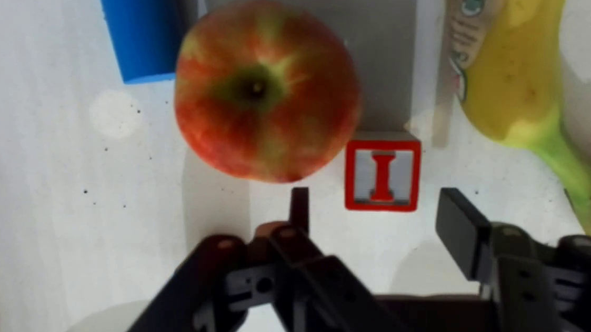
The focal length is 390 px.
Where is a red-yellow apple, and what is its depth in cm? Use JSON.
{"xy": [268, 93], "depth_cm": 13.0}
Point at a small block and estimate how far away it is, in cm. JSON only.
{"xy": [381, 177], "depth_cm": 15.0}
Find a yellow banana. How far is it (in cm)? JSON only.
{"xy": [515, 77], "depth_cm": 13.9}
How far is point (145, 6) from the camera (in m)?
0.154
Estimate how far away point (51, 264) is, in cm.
21.6
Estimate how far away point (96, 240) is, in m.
0.209
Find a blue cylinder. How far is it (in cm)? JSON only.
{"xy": [139, 29], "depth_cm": 15.5}
